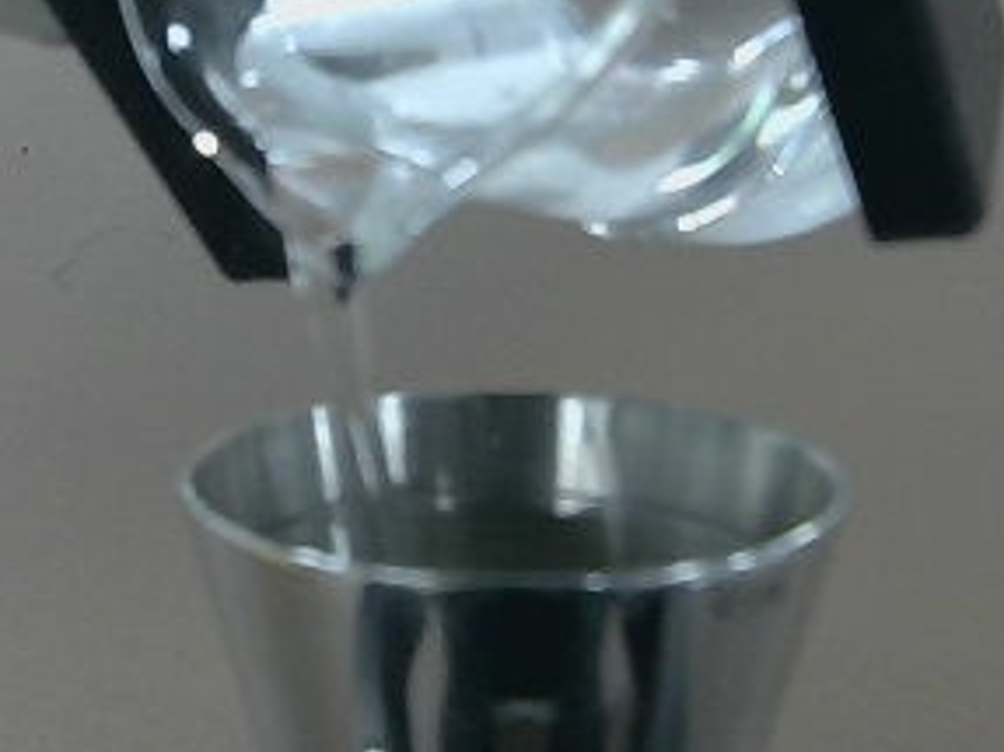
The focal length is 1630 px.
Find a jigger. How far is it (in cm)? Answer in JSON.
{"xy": [515, 645], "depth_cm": 10.1}
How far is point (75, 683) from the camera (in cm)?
30.8
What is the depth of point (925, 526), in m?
0.322
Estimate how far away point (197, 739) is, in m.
0.294
